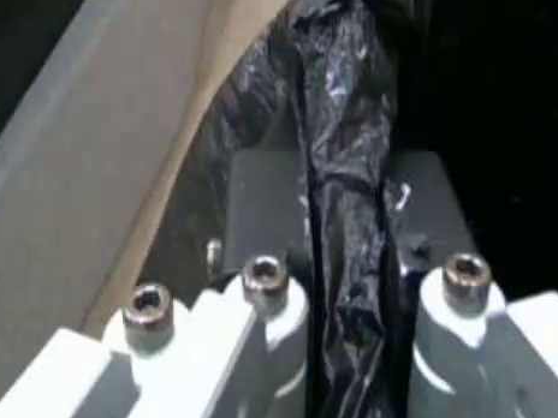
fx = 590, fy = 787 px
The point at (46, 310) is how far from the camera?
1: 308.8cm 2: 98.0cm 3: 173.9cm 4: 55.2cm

4: 55.2cm

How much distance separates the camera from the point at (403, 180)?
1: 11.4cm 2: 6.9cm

1: 11.4cm

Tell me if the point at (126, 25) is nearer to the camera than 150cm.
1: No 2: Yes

2: Yes

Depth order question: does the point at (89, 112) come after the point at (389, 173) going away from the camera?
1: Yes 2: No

1: Yes

